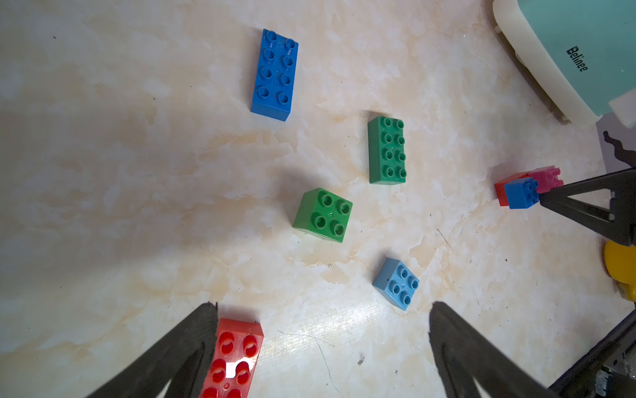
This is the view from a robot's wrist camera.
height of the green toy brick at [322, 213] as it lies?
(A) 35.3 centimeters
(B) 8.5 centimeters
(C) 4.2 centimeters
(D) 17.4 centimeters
C
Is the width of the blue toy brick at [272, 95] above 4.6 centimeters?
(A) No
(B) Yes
A
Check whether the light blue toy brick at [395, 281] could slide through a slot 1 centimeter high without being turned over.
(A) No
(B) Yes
A
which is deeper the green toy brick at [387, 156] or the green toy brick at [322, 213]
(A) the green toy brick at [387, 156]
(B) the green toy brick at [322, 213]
A
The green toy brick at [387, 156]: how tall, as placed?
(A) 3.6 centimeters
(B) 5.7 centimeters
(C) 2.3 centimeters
C
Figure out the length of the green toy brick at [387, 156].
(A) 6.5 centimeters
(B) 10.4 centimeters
A
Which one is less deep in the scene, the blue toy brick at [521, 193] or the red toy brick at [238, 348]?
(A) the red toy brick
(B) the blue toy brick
A
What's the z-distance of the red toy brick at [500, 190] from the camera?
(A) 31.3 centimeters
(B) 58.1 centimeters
A
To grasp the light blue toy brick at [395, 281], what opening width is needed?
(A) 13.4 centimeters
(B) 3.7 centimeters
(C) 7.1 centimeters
B
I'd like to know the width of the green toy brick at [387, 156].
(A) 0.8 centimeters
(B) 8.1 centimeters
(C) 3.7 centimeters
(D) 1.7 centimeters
C
